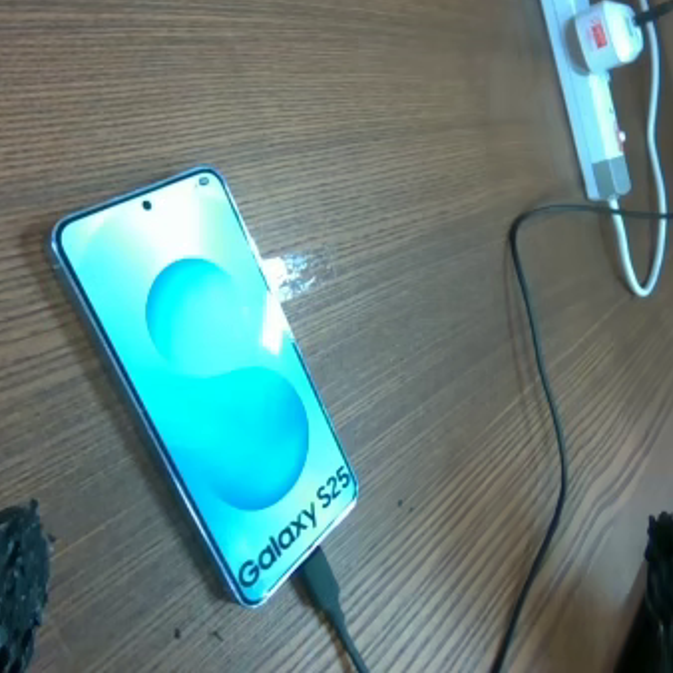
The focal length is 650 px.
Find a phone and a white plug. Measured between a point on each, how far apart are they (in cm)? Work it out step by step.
Phone: pixel (156, 255), depth ≈ 21.3 cm
White plug: pixel (608, 34), depth ≈ 49.1 cm
Offset across the image ≈ 32.3 cm
Depth offset = 49.1 - 21.3 = 27.8 cm
Distance = √(offset across the image² + depth offset²) = √(32.3² + 27.8²) = 42.6 cm
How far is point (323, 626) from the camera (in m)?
0.256
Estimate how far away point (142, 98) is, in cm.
22.6
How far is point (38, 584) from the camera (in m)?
0.094
